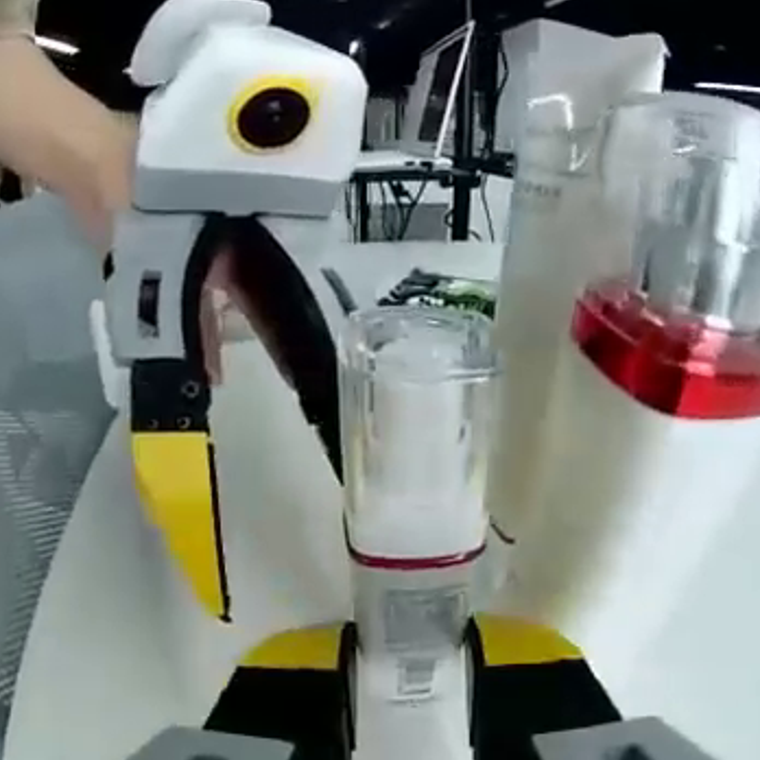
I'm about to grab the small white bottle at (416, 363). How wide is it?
2.4 cm
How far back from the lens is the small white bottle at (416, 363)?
7.2 cm
